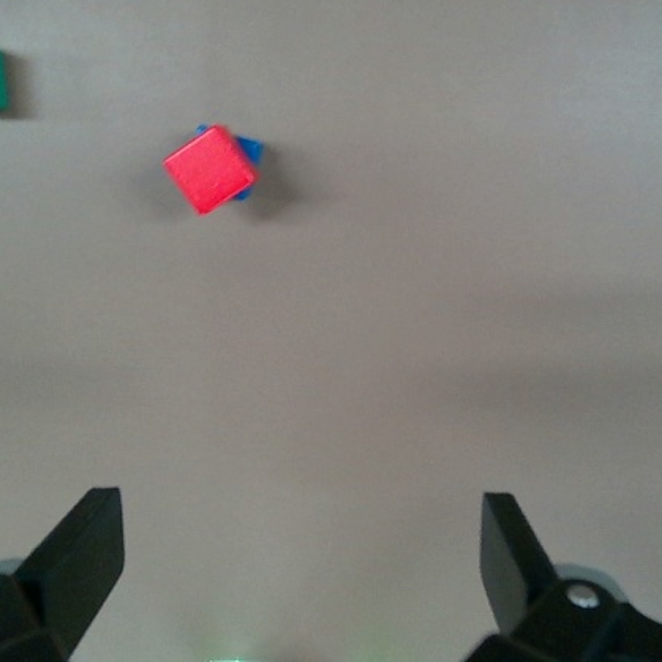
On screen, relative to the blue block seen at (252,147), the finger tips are lower.
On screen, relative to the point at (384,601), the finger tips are higher.
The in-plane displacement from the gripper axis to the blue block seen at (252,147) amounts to 65 mm left and 132 mm up.
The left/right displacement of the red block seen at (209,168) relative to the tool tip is 89 mm left.
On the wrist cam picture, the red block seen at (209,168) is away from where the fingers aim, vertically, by 112 mm up.
